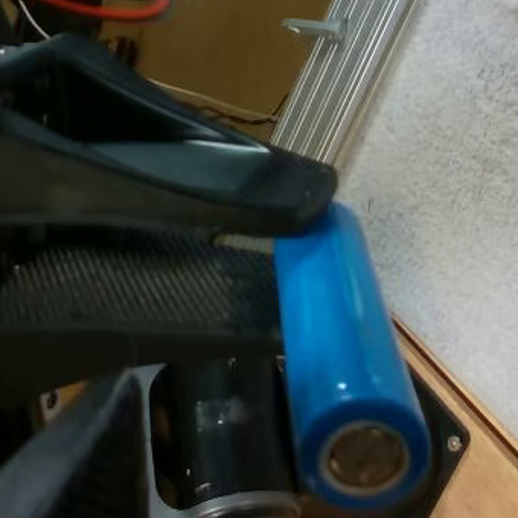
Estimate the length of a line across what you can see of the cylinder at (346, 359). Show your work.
Real size ~ 1.8 cm
Edge pixels: (287, 379), (396, 343)
Size in pixels = sqrt((396 - 287)**2 + (379 - 343)**2) = 115 px
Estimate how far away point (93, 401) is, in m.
0.104
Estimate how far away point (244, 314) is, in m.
0.189
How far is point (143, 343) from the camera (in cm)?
18.9
